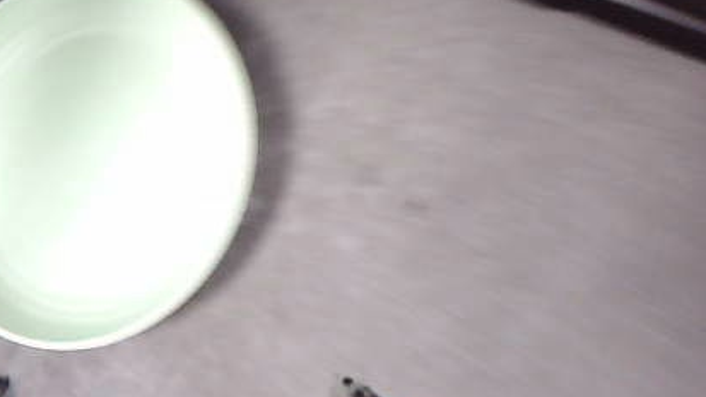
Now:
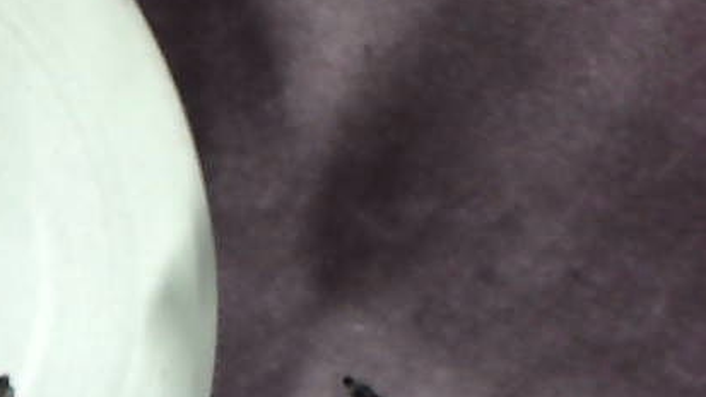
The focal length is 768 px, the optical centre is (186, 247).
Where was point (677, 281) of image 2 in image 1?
[425, 114]
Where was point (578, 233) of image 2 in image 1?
[389, 102]
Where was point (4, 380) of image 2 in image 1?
on the gripper
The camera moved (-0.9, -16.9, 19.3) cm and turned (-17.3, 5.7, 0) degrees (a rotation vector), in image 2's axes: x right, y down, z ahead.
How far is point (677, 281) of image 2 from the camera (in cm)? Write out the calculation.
In image 1: (425, 114)
Lens distortion: small
Without the rotation = (425, 114) rotated by (17.3, -5.7, 0) degrees = (363, -139)
Parallax in y = -139 - 281 = -420 px
Pixels from centre = -139 - 247 = -386 px
Depth = (focal length × move down - pixels from centre × move ahead) / parallax = (768 × (-16.9) - (-386) × 19.3) / (-420) = (-12979.2 - (-7449.8)) / (-420) = -5529.4 / (-420) = 13.2 cm
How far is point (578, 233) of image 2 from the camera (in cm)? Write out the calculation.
In image 1: (389, 102)
Lens distortion: small
Without the rotation = (389, 102) rotated by (17.3, -5.7, 0) degrees = (326, -155)
Parallax in y = -155 - 233 = -388 px
Pixels from centre = -155 - 247 = -402 px
Depth = (focal length × move down - pixels from centre × move ahead) / parallax = (768 × (-16.9) - (-402) × 19.3) / (-388) = (-12979.2 - (-7758.6)) / (-388) = -5220.6 / (-388) = 13.5 cm
